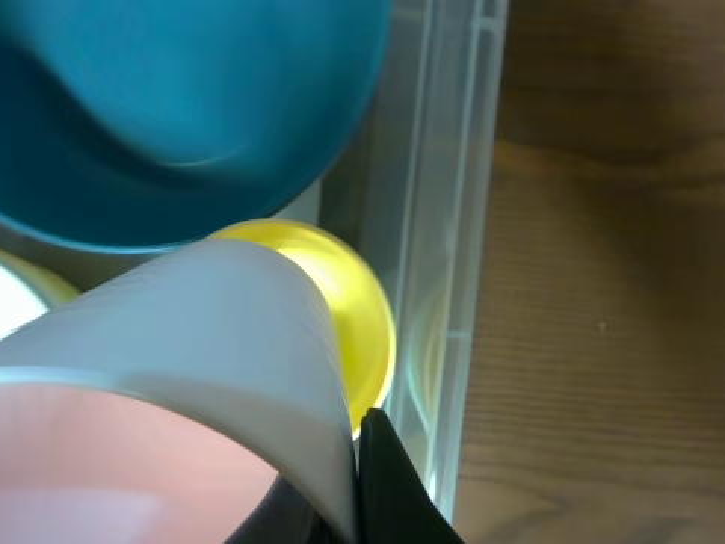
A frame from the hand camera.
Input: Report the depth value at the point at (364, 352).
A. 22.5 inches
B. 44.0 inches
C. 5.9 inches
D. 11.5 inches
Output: C. 5.9 inches
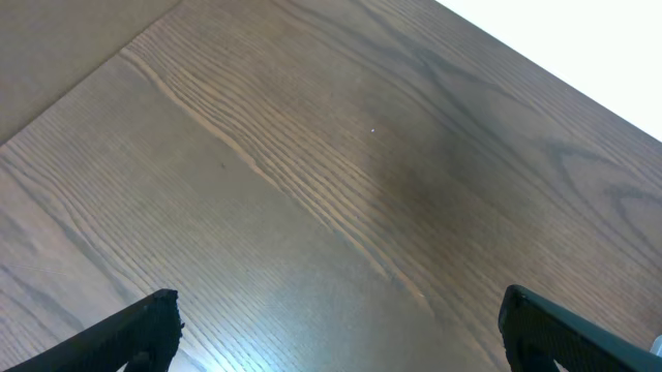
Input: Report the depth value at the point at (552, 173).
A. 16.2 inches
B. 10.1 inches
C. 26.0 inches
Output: A. 16.2 inches
